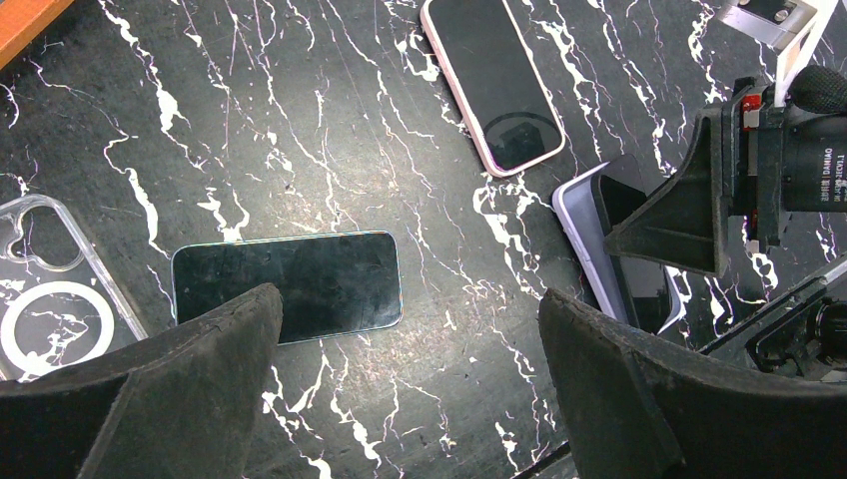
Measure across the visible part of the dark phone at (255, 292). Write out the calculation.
Actual size ≈ 14.5 cm
Endpoints: (174, 299), (399, 282)
Apparent size = √((399 − 174)² + (299 − 282)²) = 226 px
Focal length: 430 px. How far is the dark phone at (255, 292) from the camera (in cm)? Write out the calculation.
Distance from the camera = focal length × actual size / apparent size = 430 × 14.5 / 226 = 27.6 cm
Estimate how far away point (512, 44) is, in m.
0.349
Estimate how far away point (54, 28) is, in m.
0.268
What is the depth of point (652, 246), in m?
0.288
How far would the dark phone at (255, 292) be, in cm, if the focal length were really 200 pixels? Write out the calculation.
Distance from the camera = focal length × actual size / apparent size = 200 × 14.5 / 226 = 12.8 cm
